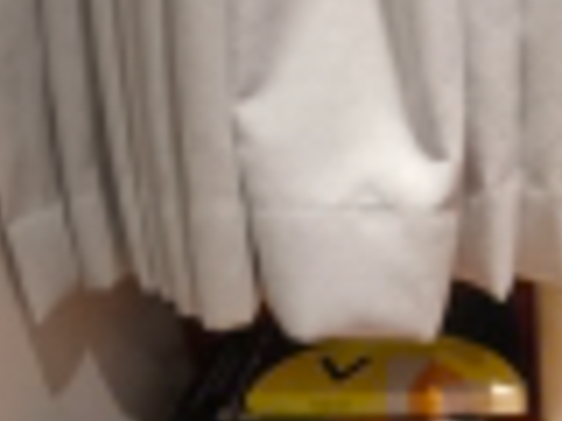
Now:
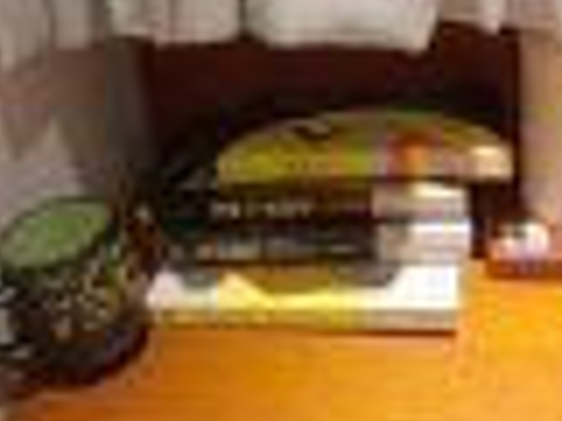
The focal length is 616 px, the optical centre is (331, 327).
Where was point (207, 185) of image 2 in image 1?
[238, 418]
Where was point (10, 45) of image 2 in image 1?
[41, 297]
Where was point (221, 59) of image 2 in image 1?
hidden
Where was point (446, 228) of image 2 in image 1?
out of view
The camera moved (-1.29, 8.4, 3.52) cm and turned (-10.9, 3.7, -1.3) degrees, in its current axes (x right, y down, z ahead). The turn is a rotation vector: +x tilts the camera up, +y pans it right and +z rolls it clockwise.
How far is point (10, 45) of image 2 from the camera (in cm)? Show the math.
Match in image 1: (41, 297)
Lens distortion: too large to triangulate
Depth ~ 32.2 cm
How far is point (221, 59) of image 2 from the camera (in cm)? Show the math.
Match in image 1: hidden, so can't triangulate
Depth ~ 52.0 cm
